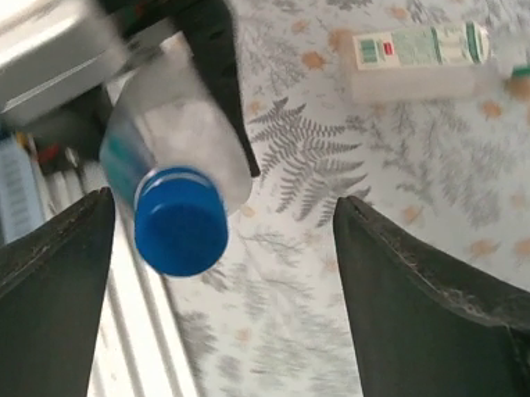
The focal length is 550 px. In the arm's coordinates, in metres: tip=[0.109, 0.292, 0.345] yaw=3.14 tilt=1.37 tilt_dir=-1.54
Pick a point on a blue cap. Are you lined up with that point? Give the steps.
Blue cap: at (179, 207)
Where the gripper would land if lowered vertically: (239, 240)
Error right in the picture ≈ -0.017 m
Error up in the picture ≈ 0.007 m
Picture right, in the arm's axes = (cos(yaw), sin(yaw)) = (cos(3.14), sin(3.14)) = (-1.000, 0.002)
Picture up, in the arm's axes = (-sin(yaw), cos(yaw)) = (-0.002, -1.000)
Move = error right × picture right + error up × picture up = -0.017 × (-1.000, 0.002) + 0.007 × (-0.002, -1.000) = (0.017, -0.007) m
Target = tip + move = (0.109, 0.292) + (0.017, -0.007) = (0.126, 0.285) m
Distance to move = √(0.017² + (-0.007)²) = 0.018 m
Lined up (within 0.02 m)? 0.018 < 0.02, so yes
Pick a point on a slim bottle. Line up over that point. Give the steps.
Slim bottle: at (174, 158)
Where the gripper would land if lowered vertically: (239, 240)
Error right in the picture ≈ -0.023 m
Error up in the picture ≈ 0.032 m
Picture right, in the arm's axes = (cos(yaw), sin(yaw)) = (cos(3.14), sin(3.14)) = (-1.000, 0.002)
Picture up, in the arm's axes = (-sin(yaw), cos(yaw)) = (-0.002, -1.000)
Move = error right × picture right + error up × picture up = -0.023 × (-1.000, 0.002) + 0.032 × (-0.002, -1.000) = (0.023, -0.032) m
Target = tip + move = (0.109, 0.292) + (0.023, -0.032) = (0.132, 0.260) m
Distance to move = √(0.023² + (-0.032)²) = 0.039 m
Lined up to begin with (within 0.02 m)? 0.039 ≥ 0.02, so no
